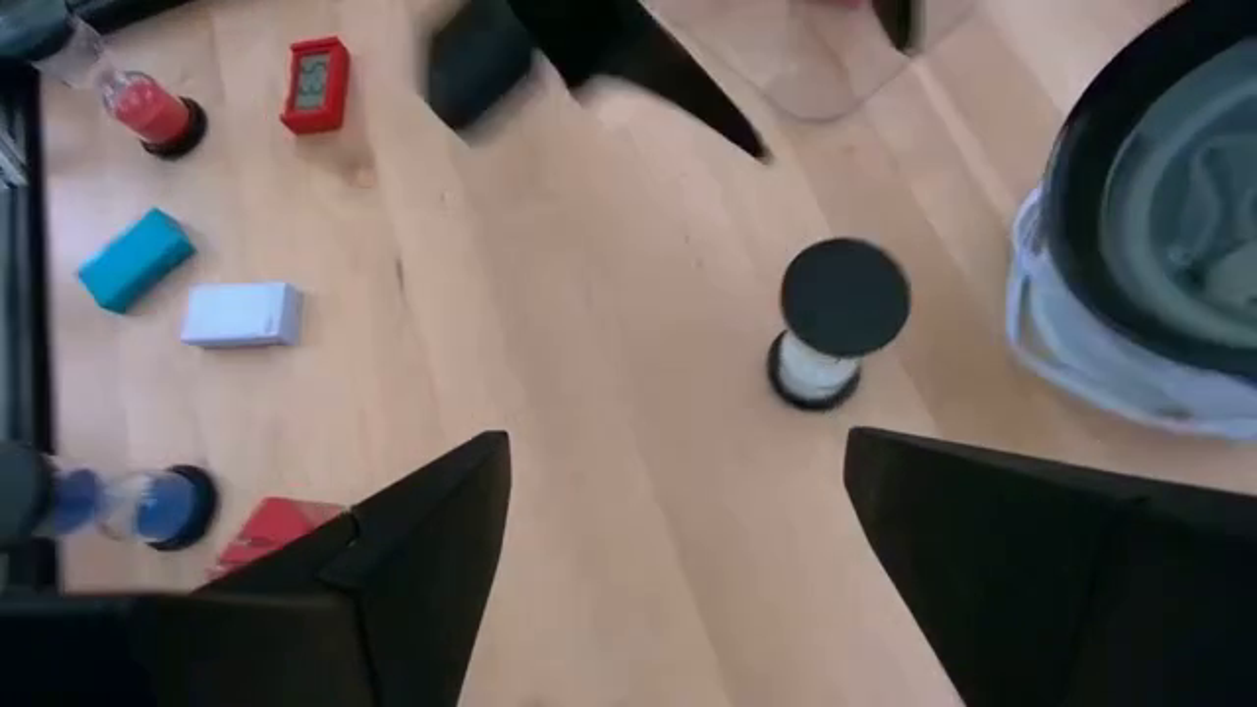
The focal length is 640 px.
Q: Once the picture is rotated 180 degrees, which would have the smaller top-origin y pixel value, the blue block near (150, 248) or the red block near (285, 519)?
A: the red block
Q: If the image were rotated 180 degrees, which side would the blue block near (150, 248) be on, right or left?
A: right
